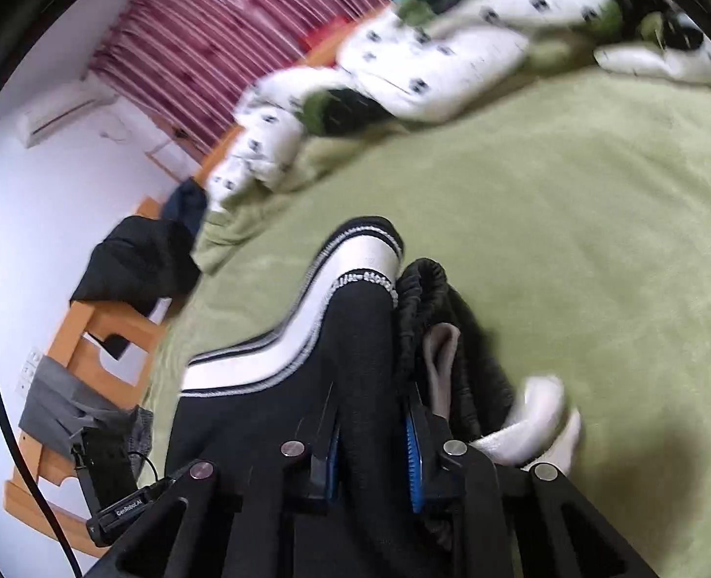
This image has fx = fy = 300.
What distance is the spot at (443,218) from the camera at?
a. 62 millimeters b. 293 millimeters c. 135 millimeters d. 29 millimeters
b. 293 millimeters
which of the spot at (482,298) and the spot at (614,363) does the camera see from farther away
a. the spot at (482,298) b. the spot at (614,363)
a. the spot at (482,298)
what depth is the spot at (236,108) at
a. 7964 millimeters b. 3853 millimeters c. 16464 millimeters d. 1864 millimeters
d. 1864 millimeters
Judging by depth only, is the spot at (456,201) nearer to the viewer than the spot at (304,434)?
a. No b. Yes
a. No
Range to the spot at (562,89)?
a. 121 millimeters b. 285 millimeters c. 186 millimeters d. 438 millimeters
b. 285 millimeters
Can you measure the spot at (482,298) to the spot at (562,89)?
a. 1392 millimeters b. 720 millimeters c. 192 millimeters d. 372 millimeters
d. 372 millimeters
